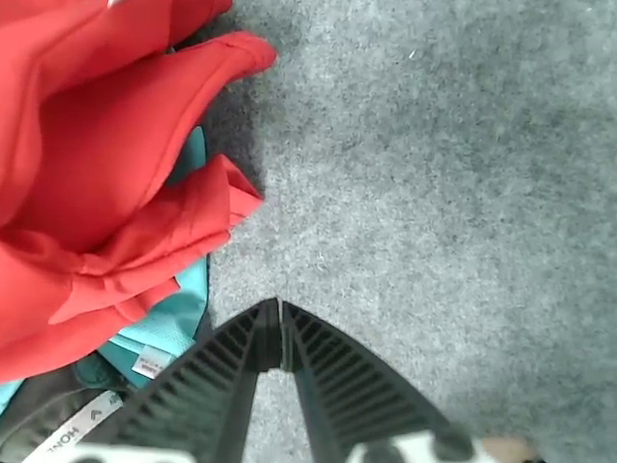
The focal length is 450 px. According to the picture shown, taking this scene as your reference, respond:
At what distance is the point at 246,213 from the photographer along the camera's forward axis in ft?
0.711

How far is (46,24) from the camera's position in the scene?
4.56 inches

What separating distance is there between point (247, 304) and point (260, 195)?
5.6cm

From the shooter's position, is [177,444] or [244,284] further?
[244,284]

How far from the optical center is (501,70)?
0.663 feet

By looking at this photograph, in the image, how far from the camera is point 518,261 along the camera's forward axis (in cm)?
21.3

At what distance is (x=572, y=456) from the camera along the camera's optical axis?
0.729 ft

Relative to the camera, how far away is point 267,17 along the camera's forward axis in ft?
0.690

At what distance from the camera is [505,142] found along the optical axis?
206mm

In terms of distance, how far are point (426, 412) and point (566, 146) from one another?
16.7 centimetres

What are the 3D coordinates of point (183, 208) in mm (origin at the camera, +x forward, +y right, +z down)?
(142, -39, -7)

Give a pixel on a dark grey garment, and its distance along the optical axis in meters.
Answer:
[38,433], 0.180 meters

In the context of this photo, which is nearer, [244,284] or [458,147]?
[458,147]

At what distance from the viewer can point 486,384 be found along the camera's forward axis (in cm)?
22.2

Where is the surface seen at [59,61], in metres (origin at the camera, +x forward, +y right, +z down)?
(0.110, -0.060, -0.041)

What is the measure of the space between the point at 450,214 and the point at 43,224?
0.168 metres

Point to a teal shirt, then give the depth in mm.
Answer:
[172, 329], 214 mm

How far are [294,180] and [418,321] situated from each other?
0.091 meters
